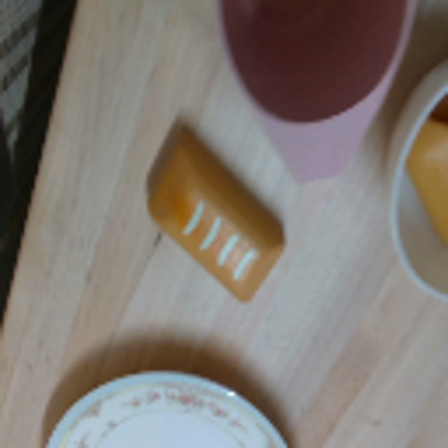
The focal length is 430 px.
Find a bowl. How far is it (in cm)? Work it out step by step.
Pixel: (148, 411)
Opposite edges: (71, 411), (257, 411)
Size in pixels = 257 - 71 = 186 px
True size ≈ 15.7 cm
Depth = focal length · true size / size in pixels = 430 · 15.7 / 186 = 36.3 cm
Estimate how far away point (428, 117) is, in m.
0.26
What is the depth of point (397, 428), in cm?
40.0
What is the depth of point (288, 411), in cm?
39.8
